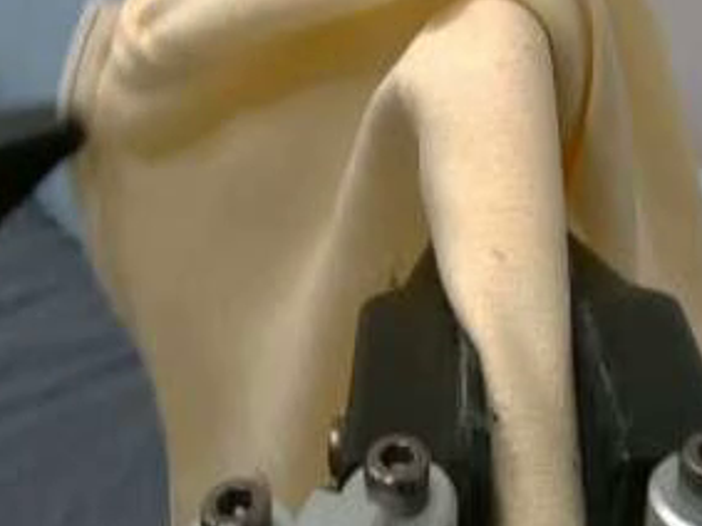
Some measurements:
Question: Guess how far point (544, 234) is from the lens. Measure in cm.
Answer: The camera sees point (544, 234) at a depth of 11.8 centimeters.

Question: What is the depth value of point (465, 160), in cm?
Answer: From the lens, point (465, 160) is about 12.3 centimeters away.

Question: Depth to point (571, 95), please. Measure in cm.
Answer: The depth of point (571, 95) is 13.6 centimeters.

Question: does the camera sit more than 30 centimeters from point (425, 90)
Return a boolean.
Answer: False

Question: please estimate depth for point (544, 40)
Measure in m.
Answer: Relative to the camera, point (544, 40) sits at a depth of 0.133 meters.

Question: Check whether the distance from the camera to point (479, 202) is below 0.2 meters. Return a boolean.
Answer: True

